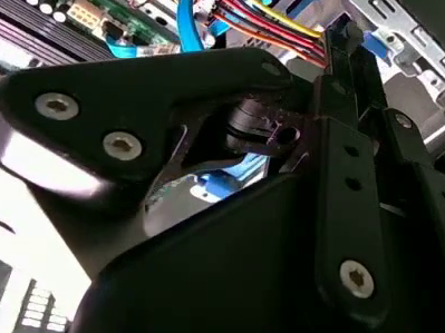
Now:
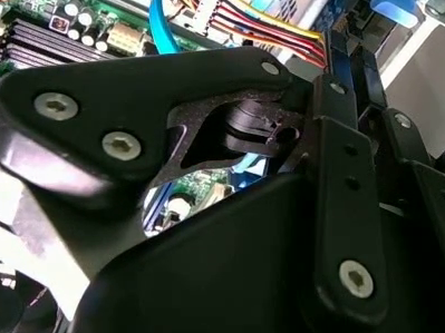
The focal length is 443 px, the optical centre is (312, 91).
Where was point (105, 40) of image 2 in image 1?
[64, 12]
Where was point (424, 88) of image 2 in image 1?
hidden
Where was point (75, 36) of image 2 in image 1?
[33, 1]
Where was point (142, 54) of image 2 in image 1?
[100, 32]
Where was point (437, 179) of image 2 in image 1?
on the gripper
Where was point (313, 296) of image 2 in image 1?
on the gripper
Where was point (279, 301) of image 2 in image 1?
on the gripper
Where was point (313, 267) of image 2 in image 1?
on the gripper
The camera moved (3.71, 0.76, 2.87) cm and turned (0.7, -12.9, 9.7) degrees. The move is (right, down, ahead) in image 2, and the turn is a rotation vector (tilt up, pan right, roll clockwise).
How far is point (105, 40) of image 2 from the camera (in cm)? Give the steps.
In image 1: (64, 12)
Lens distortion: small
Corrected for the turn = (64, 12) rotated by (-0.7, 12.9, -9.7) degrees = (174, 56)
Shift in x = 174 - 105 = 69 px
Pixels from centre = 174 - 312 = -138 px
Depth = (focal length × move right - pixels from centre × move ahead) / shift = (443 × 3.71 - (-138) × 2.87) / 69 = (1643.53 - (-396.06)) / 69 = 2039.59 / 69 = 29.6 cm
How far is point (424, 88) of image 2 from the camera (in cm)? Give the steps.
In image 1: hidden, so can't triangulate
Estimated depth ≈ 25.2 cm
